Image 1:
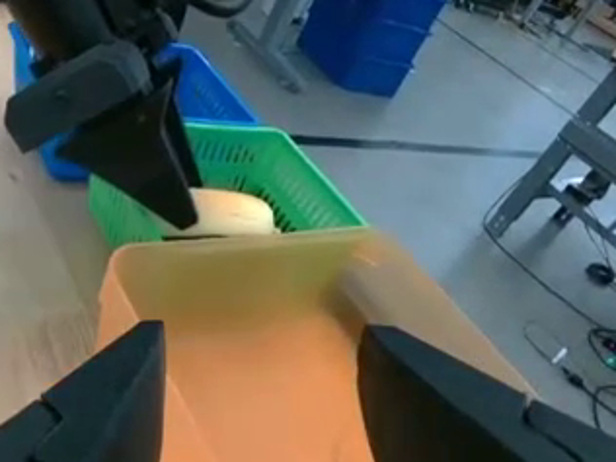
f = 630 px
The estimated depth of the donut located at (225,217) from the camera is 0.32 m.
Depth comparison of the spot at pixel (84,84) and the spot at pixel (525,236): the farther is the spot at pixel (525,236).
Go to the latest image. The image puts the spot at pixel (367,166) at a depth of 2.72 m.
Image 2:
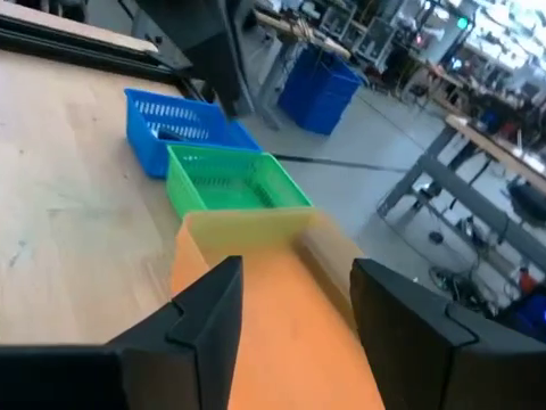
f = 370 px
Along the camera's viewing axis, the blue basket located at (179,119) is 0.50 m out.
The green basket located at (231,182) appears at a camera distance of 0.47 m.
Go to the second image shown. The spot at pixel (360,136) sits 3.97 m from the camera.
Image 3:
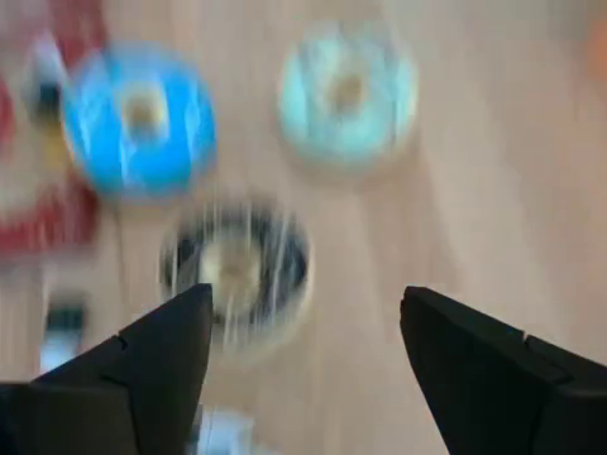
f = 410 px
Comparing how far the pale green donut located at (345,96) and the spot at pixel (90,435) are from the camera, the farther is the pale green donut located at (345,96).
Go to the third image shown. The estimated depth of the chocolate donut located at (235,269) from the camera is 0.21 m.
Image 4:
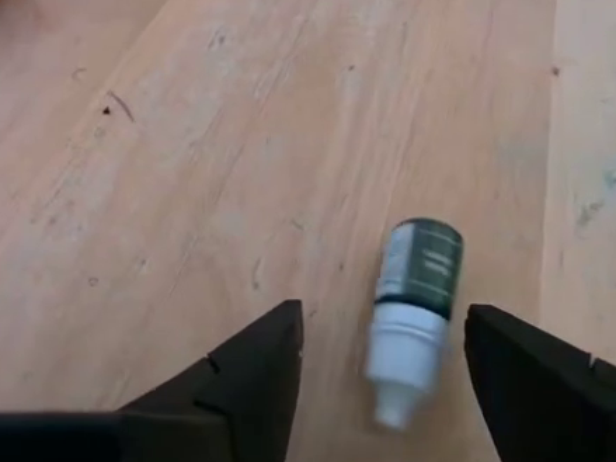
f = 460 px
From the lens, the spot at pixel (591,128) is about 0.16 m away.
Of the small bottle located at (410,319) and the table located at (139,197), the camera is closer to the small bottle.
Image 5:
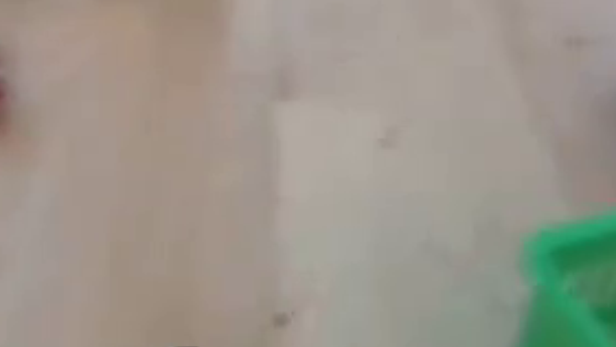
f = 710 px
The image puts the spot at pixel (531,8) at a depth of 0.33 m.
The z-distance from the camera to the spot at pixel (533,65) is 0.30 m.
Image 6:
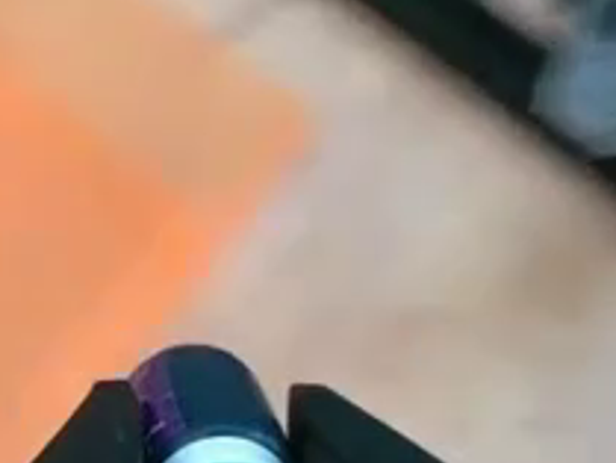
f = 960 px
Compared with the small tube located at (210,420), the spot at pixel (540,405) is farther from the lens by 0.33 m.
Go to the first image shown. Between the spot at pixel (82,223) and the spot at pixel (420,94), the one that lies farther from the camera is the spot at pixel (420,94).
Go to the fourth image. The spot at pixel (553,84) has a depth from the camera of 0.16 m.
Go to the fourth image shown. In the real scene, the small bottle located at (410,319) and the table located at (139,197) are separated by 0.08 m, point to point.
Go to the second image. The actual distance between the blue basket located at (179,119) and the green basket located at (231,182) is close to 0.12 m.
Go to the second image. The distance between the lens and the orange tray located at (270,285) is 0.38 m.
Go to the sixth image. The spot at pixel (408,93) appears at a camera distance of 0.52 m.
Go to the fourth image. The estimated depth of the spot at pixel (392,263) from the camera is 0.11 m.
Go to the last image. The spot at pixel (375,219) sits 0.44 m from the camera.
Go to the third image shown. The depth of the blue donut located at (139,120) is 0.21 m.
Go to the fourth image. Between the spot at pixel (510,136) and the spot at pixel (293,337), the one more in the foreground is the spot at pixel (293,337).
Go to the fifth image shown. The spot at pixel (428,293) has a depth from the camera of 0.20 m.
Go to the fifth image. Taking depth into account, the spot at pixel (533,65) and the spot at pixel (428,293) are 0.13 m apart.
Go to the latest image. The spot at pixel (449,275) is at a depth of 0.45 m.
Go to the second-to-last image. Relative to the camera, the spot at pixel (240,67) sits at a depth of 0.26 m.
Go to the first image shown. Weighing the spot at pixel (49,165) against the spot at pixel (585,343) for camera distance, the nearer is the spot at pixel (49,165).
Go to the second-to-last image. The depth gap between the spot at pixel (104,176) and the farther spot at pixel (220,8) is 0.08 m.
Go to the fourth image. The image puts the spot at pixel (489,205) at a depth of 0.13 m.
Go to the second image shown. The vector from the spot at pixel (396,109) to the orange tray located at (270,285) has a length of 5.76 m.
